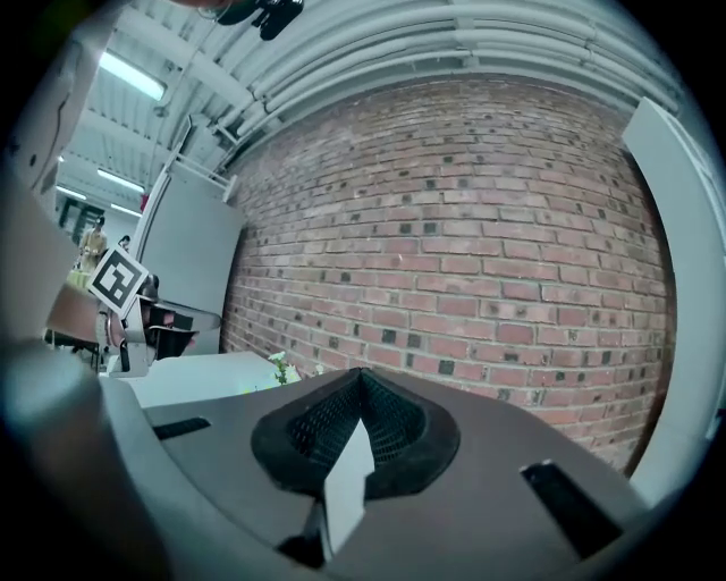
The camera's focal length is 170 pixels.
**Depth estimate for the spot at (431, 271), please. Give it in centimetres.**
48.5

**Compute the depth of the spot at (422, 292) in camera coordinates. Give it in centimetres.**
48.8

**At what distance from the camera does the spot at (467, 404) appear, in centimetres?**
6.3

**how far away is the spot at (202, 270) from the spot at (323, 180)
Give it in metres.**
0.786

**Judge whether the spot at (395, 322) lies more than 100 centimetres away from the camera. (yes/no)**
no

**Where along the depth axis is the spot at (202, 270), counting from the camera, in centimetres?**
71.4

